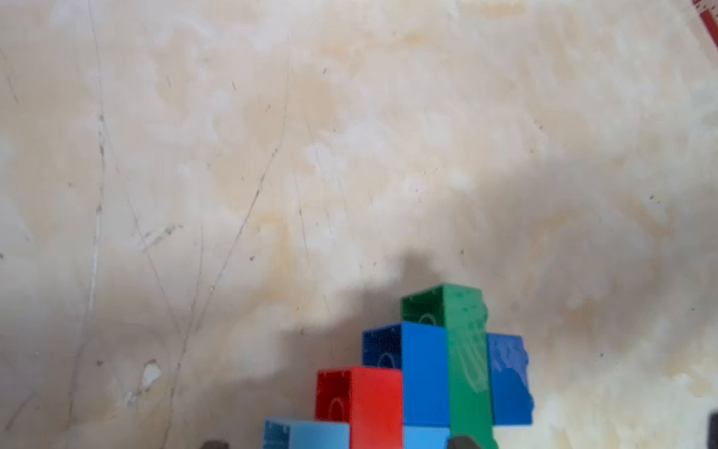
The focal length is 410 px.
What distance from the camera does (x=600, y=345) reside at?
0.783ft

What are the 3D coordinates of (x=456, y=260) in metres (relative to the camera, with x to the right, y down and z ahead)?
(0.048, 0.017, 0.208)

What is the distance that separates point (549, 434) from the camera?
203 mm

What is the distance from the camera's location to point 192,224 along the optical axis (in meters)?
0.152

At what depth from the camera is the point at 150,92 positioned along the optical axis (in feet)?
0.521

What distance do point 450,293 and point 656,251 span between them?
0.214 m

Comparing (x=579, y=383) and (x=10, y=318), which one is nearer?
(x=10, y=318)

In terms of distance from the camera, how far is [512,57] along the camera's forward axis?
28.3 centimetres

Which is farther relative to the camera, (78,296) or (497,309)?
(497,309)

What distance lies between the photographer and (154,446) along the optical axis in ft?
0.414

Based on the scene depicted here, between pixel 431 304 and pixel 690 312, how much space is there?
0.232 meters

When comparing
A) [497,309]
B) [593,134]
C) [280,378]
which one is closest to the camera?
[280,378]

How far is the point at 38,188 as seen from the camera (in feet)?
0.431

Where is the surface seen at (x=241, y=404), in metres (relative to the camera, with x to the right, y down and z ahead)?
(-0.042, 0.059, 0.142)

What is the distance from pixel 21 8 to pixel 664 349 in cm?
36.5

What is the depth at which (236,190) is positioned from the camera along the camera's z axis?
164 millimetres

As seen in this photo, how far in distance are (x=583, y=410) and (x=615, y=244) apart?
0.107 meters
